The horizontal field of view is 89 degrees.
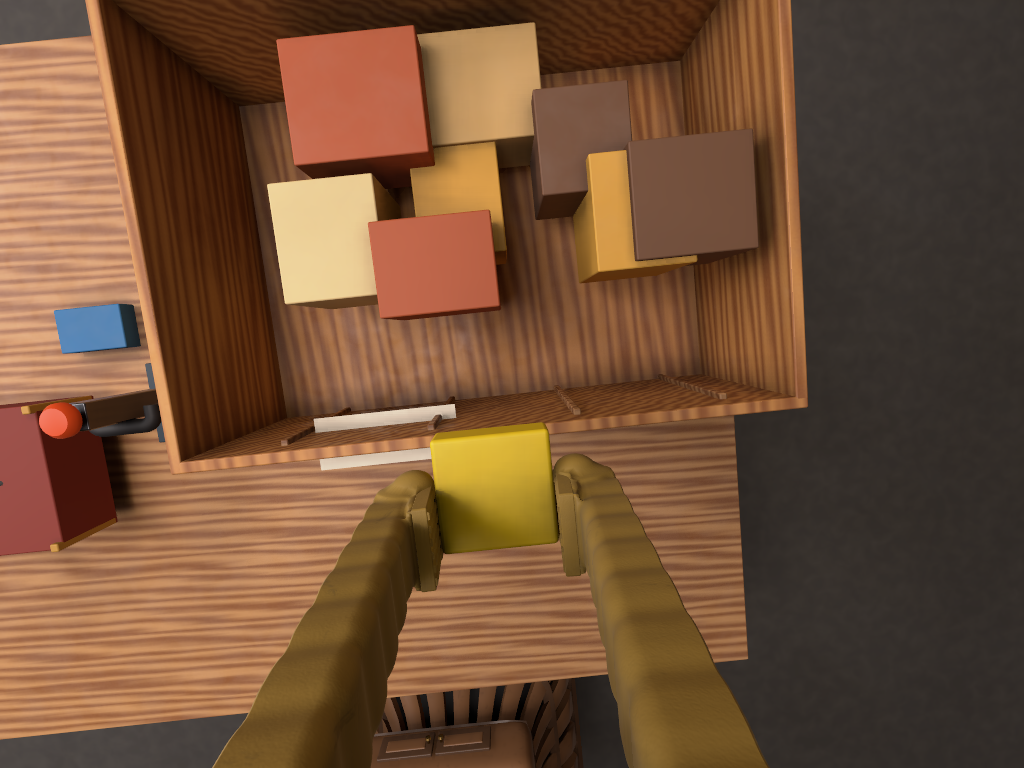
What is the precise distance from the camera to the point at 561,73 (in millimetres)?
695

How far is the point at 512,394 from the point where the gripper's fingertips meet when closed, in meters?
0.511

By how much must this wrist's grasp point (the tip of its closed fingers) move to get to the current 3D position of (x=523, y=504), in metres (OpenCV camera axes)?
(0.011, -0.005, -0.010)

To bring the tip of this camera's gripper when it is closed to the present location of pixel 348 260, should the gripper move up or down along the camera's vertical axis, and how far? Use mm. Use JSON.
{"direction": "up", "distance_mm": 178}

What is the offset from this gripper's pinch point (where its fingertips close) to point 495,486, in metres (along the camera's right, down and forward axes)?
(-0.001, -0.013, -0.011)

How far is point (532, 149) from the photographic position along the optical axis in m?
0.575

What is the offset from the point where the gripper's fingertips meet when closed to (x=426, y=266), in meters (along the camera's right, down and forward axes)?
(-0.076, -0.168, 0.269)

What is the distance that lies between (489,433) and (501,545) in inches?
1.89

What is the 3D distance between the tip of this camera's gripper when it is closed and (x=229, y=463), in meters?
0.380

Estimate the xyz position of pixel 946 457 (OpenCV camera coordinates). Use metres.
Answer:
(1.331, 0.225, 1.583)

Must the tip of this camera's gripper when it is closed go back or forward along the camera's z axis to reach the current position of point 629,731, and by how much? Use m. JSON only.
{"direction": "back", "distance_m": 0.128}

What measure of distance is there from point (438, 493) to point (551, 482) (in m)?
0.048

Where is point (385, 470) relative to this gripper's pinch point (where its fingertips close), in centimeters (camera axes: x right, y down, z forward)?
(-18.1, 7.3, 53.9)

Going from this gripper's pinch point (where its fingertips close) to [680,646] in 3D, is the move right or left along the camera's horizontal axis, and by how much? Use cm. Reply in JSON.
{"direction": "right", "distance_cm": 3.9}

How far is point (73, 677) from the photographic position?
2.605 feet

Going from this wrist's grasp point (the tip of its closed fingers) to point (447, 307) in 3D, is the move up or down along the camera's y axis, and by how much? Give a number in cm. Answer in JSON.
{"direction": "up", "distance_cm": 13.0}

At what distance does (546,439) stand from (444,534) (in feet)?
0.193

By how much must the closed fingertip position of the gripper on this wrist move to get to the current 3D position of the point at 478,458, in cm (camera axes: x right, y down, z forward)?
(-0.8, -2.5, -1.2)

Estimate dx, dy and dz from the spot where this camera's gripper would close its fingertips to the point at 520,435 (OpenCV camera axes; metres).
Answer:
(0.010, -0.034, -0.013)

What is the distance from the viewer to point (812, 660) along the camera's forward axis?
64.94 inches
